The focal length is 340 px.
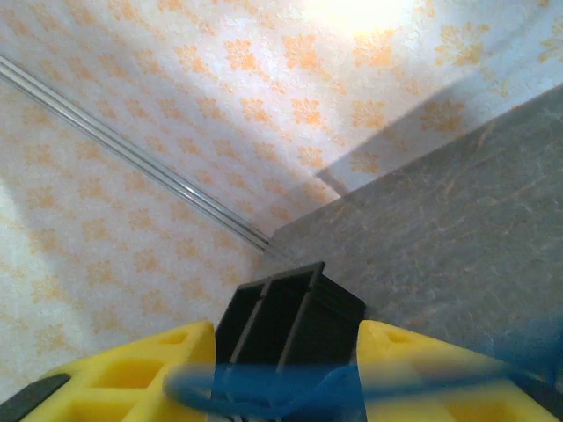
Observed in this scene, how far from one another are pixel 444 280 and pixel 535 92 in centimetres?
23.0

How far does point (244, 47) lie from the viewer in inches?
18.62

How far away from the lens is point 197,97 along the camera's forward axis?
589 mm

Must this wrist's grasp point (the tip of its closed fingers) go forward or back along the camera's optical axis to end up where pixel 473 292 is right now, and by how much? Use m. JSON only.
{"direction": "forward", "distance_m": 0.195}

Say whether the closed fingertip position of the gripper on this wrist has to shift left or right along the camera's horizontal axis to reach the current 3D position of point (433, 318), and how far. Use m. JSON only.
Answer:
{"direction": "right", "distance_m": 0.133}

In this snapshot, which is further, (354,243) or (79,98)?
(79,98)

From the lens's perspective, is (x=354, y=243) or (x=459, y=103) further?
(x=354, y=243)

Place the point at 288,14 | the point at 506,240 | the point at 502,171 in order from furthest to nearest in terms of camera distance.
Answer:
1. the point at 288,14
2. the point at 502,171
3. the point at 506,240

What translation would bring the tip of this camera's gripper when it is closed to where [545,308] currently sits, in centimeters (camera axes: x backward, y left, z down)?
(-14.1, -17.9, 3.4)

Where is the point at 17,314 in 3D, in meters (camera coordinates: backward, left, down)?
(-0.627, 0.493, 0.196)

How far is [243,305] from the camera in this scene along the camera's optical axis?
55.0 centimetres

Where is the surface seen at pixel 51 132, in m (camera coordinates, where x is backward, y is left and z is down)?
(-0.744, 0.511, -0.166)

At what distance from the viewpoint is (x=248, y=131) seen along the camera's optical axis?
0.607 metres

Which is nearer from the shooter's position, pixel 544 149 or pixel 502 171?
pixel 544 149

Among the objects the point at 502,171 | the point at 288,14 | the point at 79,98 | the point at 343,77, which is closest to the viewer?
the point at 502,171

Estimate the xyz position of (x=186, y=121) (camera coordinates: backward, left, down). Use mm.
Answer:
(-655, 189, -165)

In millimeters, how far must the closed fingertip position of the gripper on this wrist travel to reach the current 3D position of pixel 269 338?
360

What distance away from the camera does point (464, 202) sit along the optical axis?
0.362 meters

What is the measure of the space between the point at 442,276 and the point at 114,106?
690mm

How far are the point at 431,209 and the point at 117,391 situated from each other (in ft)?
1.300

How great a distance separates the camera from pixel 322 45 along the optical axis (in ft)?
1.392

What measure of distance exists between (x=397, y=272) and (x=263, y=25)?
1.129 ft

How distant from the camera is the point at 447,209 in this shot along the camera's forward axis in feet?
1.240

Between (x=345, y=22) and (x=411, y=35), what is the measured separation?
0.075 meters

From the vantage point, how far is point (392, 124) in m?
0.473

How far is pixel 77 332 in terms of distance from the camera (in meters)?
0.664

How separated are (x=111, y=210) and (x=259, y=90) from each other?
1.502 ft
